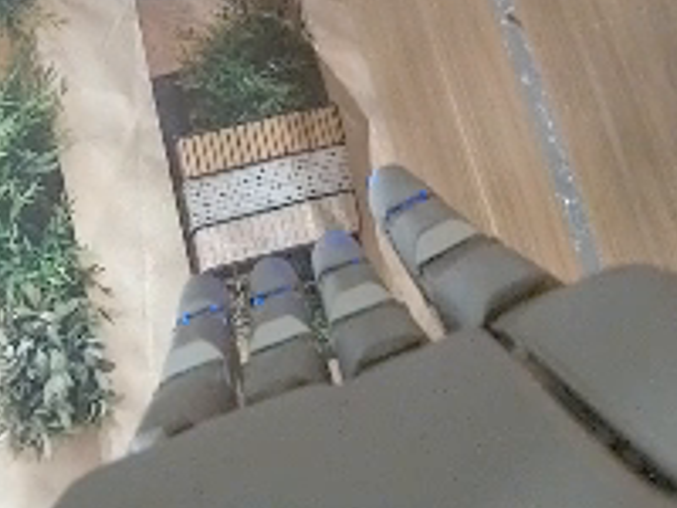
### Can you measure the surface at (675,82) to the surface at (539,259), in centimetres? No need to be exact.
15 centimetres.

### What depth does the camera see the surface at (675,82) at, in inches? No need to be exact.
8 inches.

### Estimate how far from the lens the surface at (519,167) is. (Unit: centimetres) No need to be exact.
34 centimetres.

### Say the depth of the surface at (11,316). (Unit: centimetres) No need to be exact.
51 centimetres.

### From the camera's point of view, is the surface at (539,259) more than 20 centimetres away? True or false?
True.

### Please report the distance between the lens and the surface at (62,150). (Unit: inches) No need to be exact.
20 inches.

